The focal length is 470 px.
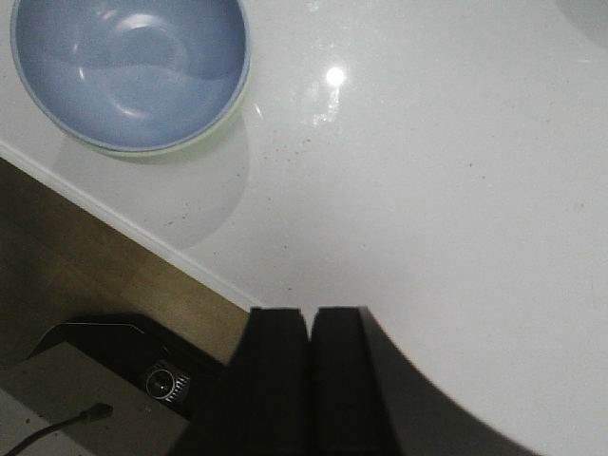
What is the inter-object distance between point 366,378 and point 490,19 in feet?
1.202

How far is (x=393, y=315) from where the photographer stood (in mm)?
309

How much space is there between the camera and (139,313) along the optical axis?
1025 mm

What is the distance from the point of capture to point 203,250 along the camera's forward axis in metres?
0.317

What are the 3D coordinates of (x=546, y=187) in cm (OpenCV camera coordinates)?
(17.4, -2.1, 33.4)

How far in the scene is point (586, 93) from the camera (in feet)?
1.167

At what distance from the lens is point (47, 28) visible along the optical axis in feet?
0.960

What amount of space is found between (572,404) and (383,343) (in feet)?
0.877

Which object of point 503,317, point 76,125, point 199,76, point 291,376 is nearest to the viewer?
point 291,376

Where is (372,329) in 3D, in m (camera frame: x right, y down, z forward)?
(0.016, 0.024, 0.102)

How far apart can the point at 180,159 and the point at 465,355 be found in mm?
234

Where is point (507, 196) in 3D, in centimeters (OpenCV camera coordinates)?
(14.6, -1.5, 33.2)

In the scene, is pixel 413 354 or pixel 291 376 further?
pixel 413 354

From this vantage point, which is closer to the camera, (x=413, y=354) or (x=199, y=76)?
(x=413, y=354)

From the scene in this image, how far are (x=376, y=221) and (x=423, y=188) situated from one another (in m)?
0.042

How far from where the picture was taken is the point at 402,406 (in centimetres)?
7.8

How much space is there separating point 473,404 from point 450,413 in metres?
0.248

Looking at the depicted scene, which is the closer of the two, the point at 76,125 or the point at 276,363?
the point at 276,363

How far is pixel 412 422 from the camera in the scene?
0.246 feet

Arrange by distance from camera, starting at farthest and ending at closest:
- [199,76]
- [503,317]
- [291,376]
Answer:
1. [199,76]
2. [503,317]
3. [291,376]

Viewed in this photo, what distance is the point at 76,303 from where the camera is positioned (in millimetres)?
1027

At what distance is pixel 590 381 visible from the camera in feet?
0.983

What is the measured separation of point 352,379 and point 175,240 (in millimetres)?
249
